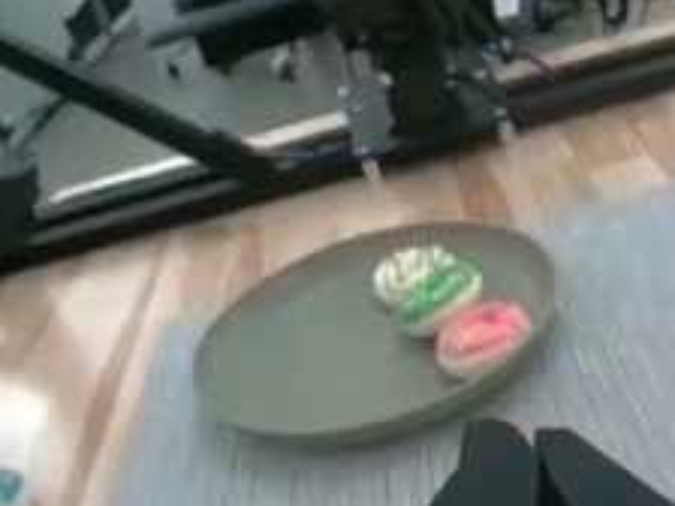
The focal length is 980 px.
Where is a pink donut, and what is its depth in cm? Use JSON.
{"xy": [483, 335], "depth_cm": 46.9}
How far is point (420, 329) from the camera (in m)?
0.506
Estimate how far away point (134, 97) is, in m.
0.723
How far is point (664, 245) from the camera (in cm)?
54.9
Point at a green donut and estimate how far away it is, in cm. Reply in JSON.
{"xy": [444, 290], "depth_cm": 51.0}
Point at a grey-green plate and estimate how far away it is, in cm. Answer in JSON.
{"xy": [317, 377], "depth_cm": 50.6}
